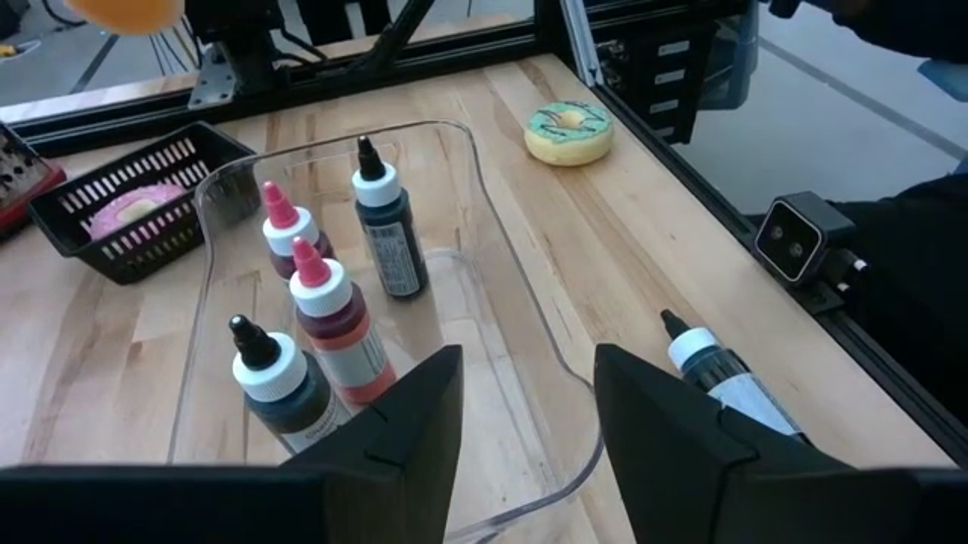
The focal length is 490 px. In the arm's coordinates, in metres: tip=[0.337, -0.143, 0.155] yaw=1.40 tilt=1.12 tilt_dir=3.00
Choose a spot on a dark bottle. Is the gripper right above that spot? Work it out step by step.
Dark bottle: at (711, 364)
Spot straight below the gripper: below the image
Gap right in the image ≈ 0.100 m
Gap up in the image ≈ 0.087 m
Image right, in the arm's axes = (cos(yaw), sin(yaw)) = (cos(1.40), sin(1.40)) = (0.170, 0.985)
Image up, in the arm's axes = (-sin(yaw), cos(yaw)) = (-0.985, 0.170)
Move = gap right × image right + gap up × image up = 0.100 × (0.170, 0.985) + 0.087 × (-0.985, 0.170) = (-0.069, 0.113) m
New position = tip + move = (0.337, -0.143) + (-0.069, 0.113) = (0.268, -0.030) m
Length of the move = √((-0.069)² + 0.113²) = 0.132 m
Lined up (within 0.02 m)? 0.132 ≥ 0.02, so no
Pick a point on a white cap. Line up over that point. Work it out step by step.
White cap: at (269, 383)
Spot straight below the gripper: below the image
Gap right in the image ≈ -0.109 m
Gap up in the image ≈ 0.048 m
Image right, in the arm's axes = (cos(yaw), sin(yaw)) = (cos(1.40), sin(1.40)) = (0.170, 0.985)
Image up, in the arm's axes = (-sin(yaw), cos(yaw)) = (-0.985, 0.170)
Move = gap right × image right + gap up × image up = -0.109 × (0.170, 0.985) + 0.048 × (-0.985, 0.170) = (-0.066, -0.099) m
New position = tip + move = (0.337, -0.143) + (-0.066, -0.099) = (0.271, -0.242) m
Length of the move = √((-0.066)² + (-0.099)²) = 0.119 m
Lined up to begin with (within 0.02 m)? 0.119 ≥ 0.02, so no
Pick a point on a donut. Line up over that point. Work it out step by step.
Donut: at (569, 130)
Spot straight below the gripper: below the image
Gap right in the image ≈ 0.053 m
Gap up in the image ≈ 0.342 m
Image right, in the arm's axes = (cos(yaw), sin(yaw)) = (cos(1.40), sin(1.40)) = (0.170, 0.985)
Image up, in the arm's axes = (-sin(yaw), cos(yaw)) = (-0.985, 0.170)
Move = gap right × image right + gap up × image up = 0.053 × (0.170, 0.985) + 0.342 × (-0.985, 0.170) = (-0.328, 0.110) m
New position = tip + move = (0.337, -0.143) + (-0.328, 0.110) = (0.009, -0.033) m
Length of the move = √((-0.328)² + 0.110²) = 0.346 m
Lined up to begin with (within 0.02 m)? 0.346 ≥ 0.02, so no
